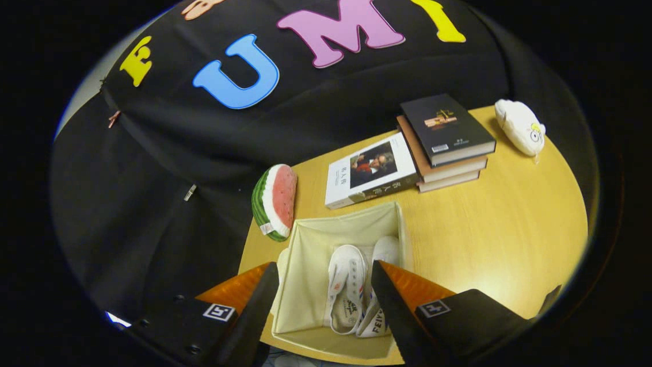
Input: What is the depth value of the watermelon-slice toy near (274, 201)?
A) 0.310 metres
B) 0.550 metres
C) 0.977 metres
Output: B
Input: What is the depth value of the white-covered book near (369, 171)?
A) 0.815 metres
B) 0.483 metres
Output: B
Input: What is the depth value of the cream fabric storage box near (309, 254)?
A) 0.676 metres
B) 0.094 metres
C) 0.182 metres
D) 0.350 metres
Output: D
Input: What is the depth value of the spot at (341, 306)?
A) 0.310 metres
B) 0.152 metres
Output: A
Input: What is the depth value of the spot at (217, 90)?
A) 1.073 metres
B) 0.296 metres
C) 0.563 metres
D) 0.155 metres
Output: C
